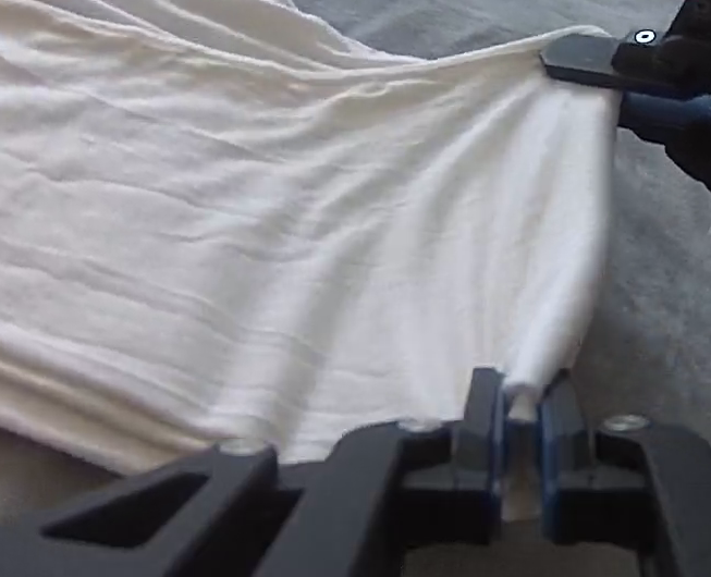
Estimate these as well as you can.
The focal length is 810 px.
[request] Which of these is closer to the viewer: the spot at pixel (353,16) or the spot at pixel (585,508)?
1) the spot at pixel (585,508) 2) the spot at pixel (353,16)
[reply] 1) the spot at pixel (585,508)
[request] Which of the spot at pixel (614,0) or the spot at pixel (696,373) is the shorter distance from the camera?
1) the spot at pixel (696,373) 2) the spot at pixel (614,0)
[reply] 1) the spot at pixel (696,373)
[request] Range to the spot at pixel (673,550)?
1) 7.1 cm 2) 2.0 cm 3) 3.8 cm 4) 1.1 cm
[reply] 1) 7.1 cm
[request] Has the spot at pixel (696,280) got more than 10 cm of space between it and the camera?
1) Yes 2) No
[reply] 1) Yes
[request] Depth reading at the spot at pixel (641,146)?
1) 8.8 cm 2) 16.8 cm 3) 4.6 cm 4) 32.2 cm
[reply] 4) 32.2 cm
